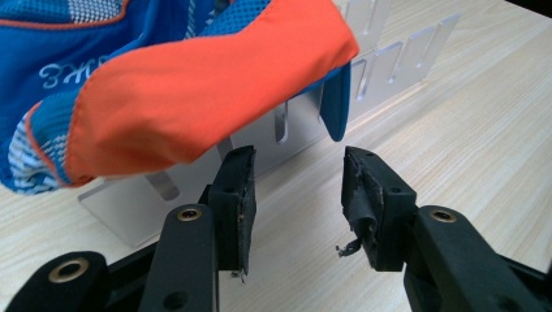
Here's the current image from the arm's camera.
- pixel column 484, row 109 depth from viewpoint: 0.263 metres
- distance from camera to pixel column 42, row 221: 0.185 metres
- distance from pixel column 323, row 272 to pixel column 280, row 238: 0.033 metres
- pixel column 409, row 206 ↔ pixel column 484, row 109 distance: 0.255 metres
- pixel column 409, row 206 depth estimate: 0.074 metres
